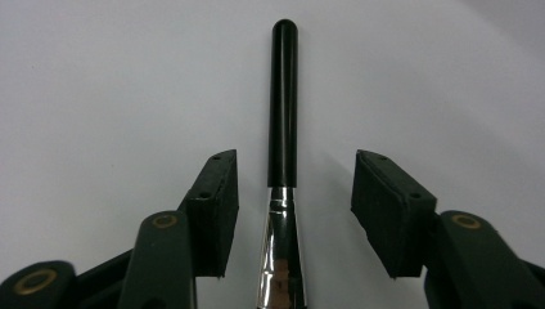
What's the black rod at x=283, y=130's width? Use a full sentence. The true width of the black rod at x=283, y=130 is 0.4 inches.
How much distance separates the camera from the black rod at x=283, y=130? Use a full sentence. From the lens, the black rod at x=283, y=130 is about 4.4 inches away.
